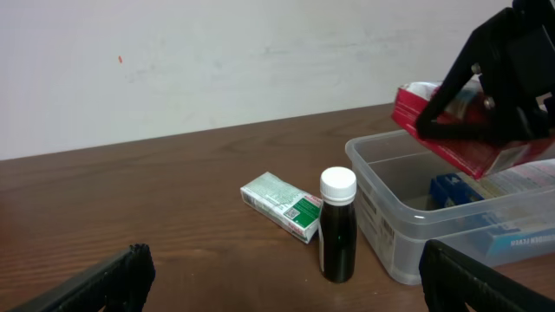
What forward advance puts the fingertips level with the shiny dark bottle at x=338, y=180? about 126 mm
Is the arm lined up on the shiny dark bottle at x=338, y=180, give or take 30 mm? Return a boolean. false
How far is the fingertip position from the container at x=498, y=229? about 226 mm
